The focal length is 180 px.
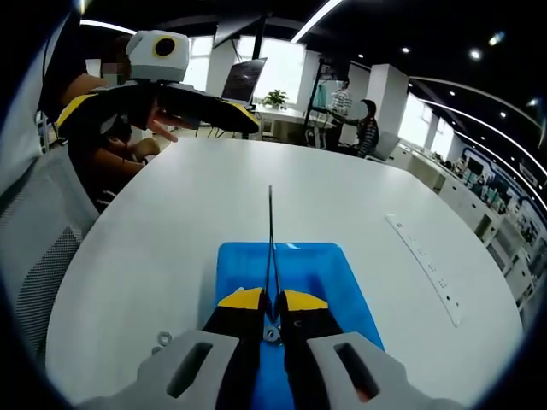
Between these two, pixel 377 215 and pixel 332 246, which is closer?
pixel 332 246

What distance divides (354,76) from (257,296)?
5045 mm

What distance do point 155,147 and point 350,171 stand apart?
38.32 inches

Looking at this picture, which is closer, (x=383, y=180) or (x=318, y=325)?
(x=318, y=325)

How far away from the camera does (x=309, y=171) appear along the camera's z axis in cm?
48.1

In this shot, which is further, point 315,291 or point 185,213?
point 185,213

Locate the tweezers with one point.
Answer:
[271, 240]

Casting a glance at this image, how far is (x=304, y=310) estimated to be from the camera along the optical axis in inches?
3.21

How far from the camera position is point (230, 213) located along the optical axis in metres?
0.278

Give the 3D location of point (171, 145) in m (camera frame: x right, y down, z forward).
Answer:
(-0.349, -0.215, 0.511)

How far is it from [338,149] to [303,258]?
2.021m

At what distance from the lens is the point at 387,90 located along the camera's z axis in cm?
272.0

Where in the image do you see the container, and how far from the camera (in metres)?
[308,273], 0.195 metres

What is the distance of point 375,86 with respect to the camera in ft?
9.710

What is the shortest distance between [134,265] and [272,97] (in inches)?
125.88

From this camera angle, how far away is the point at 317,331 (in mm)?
64

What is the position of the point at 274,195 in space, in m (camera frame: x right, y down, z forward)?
(0.000, -0.027, 0.347)

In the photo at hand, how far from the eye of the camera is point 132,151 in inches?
26.85

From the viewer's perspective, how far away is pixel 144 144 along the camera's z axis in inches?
29.09
